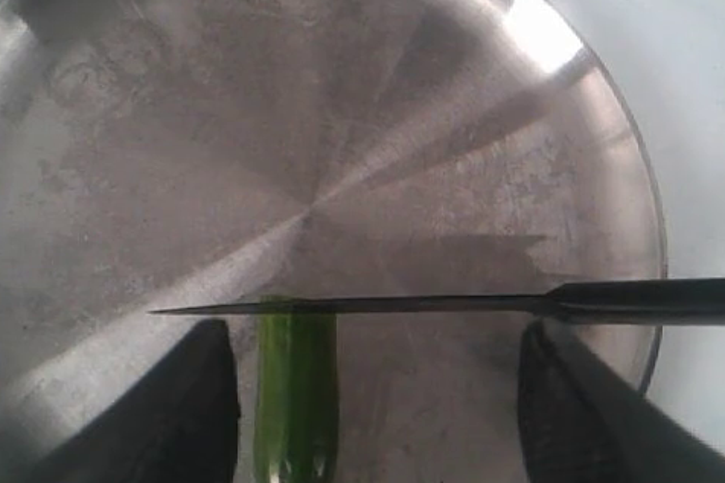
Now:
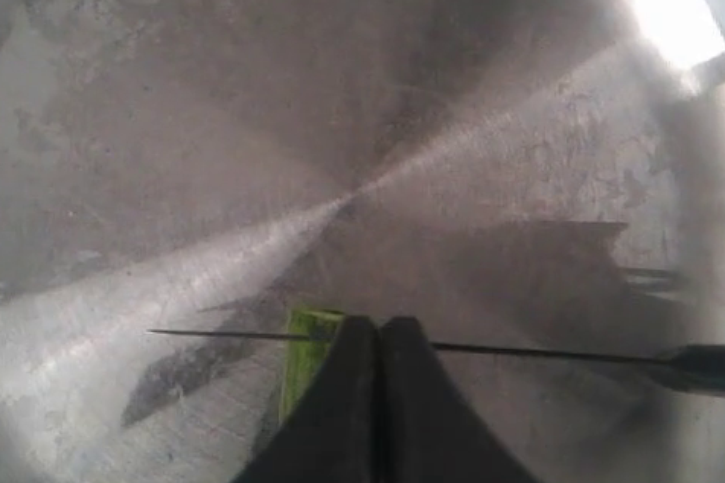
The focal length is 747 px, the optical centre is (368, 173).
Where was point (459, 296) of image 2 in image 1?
[401, 282]
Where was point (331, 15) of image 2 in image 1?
[284, 72]
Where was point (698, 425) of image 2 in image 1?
hidden
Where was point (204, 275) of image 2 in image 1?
[194, 278]
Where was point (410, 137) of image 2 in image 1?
[354, 161]
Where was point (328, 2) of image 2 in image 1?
[281, 62]
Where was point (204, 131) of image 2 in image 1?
[188, 167]
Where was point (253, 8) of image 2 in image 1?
[222, 71]
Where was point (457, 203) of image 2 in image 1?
[395, 209]
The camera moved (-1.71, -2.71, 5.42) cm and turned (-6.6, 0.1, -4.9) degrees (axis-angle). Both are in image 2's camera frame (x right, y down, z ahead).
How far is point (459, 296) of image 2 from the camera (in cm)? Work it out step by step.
Same point in image 1: (401, 282)
Lens distortion: small
With the camera's turn undone = (401, 282) rotated by (6.6, -0.1, 4.9) degrees = (394, 198)
Disparity in y = 198 - 296 = -98 px
Pixels from centre = 198 - 173 = 25 px
Depth = (focal length × move down - pixels from centre × move ahead) / disparity = (747 × (-2.71) - 25 × 5.42) / (-98) = (-2024.37 - 135.5) / (-98) = -2159.87 / (-98) = 22.0 cm
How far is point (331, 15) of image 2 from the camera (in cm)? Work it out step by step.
Same point in image 1: (284, 72)
Lens distortion: small
With the camera's turn undone = (284, 72) rotated by (6.6, -0.1, 4.9) degrees = (294, -24)
Disparity in y = -24 - 15 = -39 px
Pixels from centre = -24 - 173 = -197 px
Depth = (focal length × move down - pixels from centre × move ahead) / disparity = (747 × (-2.71) - (-197) × 5.42) / (-39) = (-2024.37 - (-1067.74)) / (-39) = -956.63 / (-39) = 24.5 cm
